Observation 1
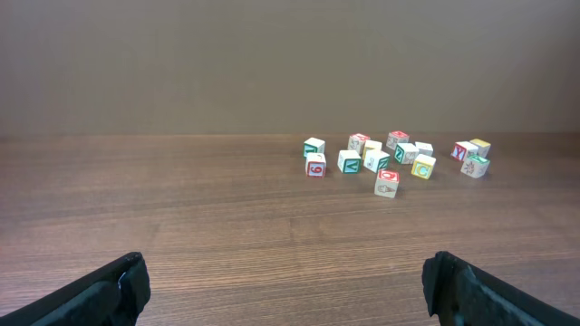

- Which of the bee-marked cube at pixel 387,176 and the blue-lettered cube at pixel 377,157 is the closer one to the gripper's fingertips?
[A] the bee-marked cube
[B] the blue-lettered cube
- A
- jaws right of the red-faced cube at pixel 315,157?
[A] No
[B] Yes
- A
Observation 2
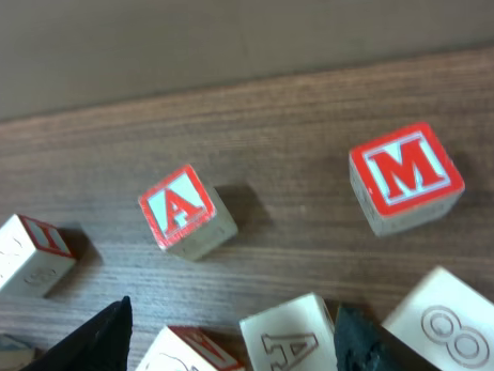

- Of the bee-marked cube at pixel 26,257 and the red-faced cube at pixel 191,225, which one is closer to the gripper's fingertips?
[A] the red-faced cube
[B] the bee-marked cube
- A
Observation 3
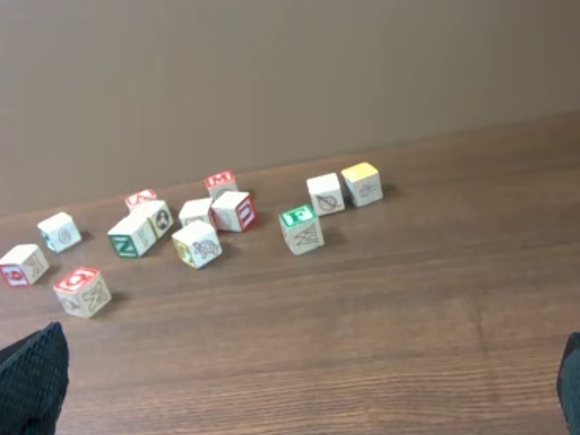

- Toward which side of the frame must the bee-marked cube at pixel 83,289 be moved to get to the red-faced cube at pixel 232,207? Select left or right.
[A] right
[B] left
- A
